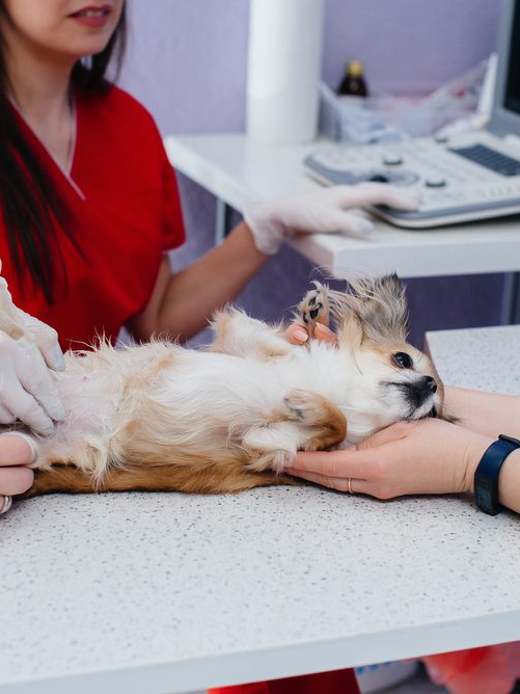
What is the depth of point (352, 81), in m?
2.42
